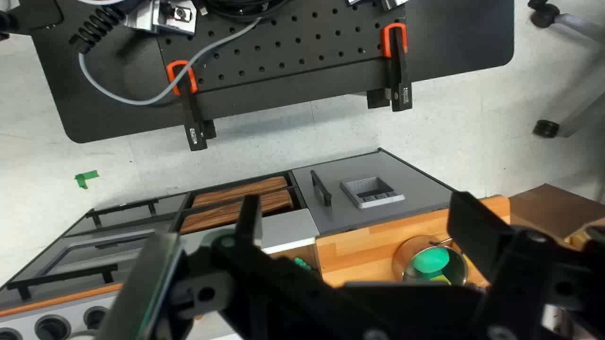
The distance between the lens and the point at 500,121 is 49.8 inches.
The sink at 289,231 lies at roughly 28.1 inches from the camera.
The distance between the camera and the point at 561,255 comes out to 4.5 inches.
From the viewpoint of this photo, the point at 52,82 is 16.4 inches away.
In this image, the depth of the point at 37,168 is roughly 44.2 inches.
The camera sees the point at 285,266 at a depth of 3.7 inches.
A straight line from the point at 561,255 to the sink at 289,231 would be 24.3 inches long.
